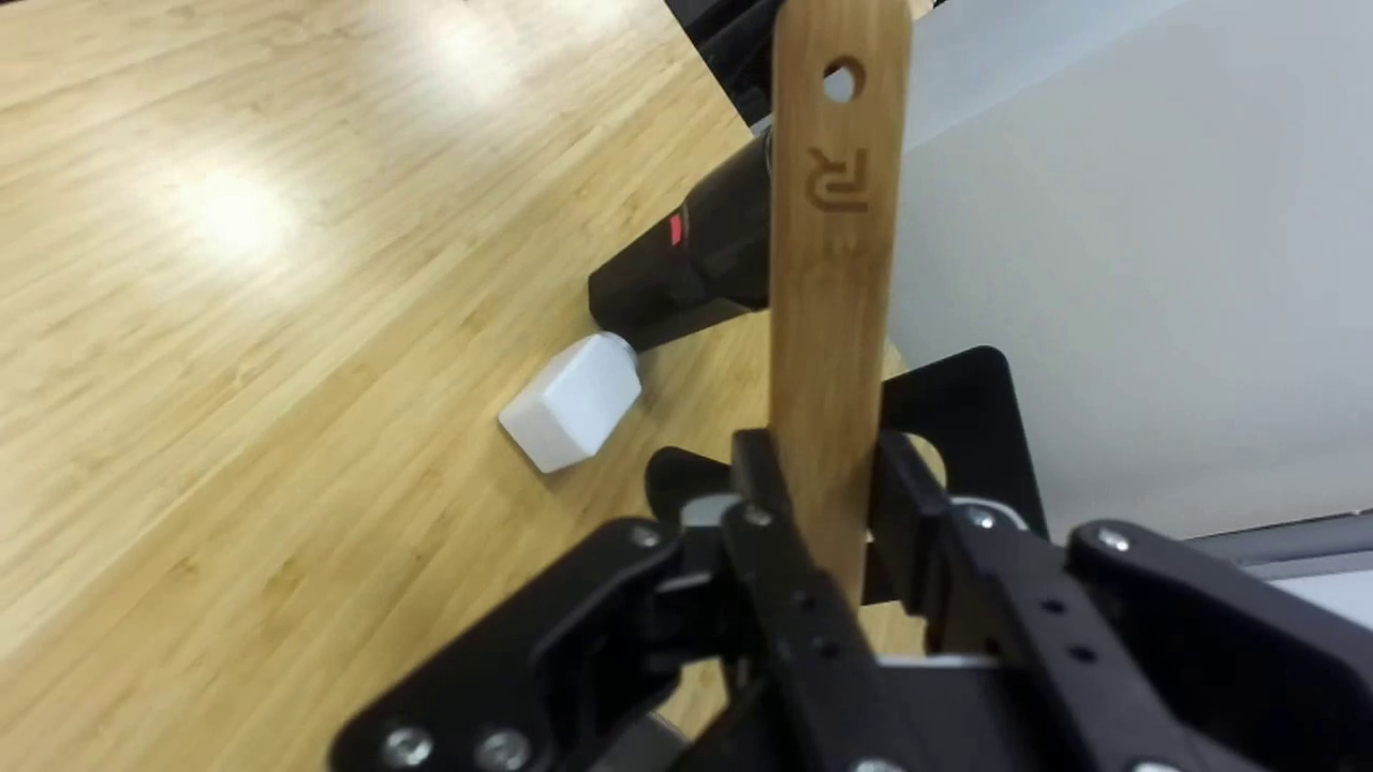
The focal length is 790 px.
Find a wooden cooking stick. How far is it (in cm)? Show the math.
Position in the image: (837, 137)
Endpoints: (770, 294), (887, 302)
Apparent size = sqrt((887 - 770)**2 + (302 - 294)**2) = 117 px
Physical size ~ 2.3 cm
Distance from the camera = focal length * physical size / apparent size = 790 * 2.3 / 117 = 15.5 cm
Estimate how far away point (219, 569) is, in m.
0.248
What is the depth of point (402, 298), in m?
0.330
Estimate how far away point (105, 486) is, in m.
0.233
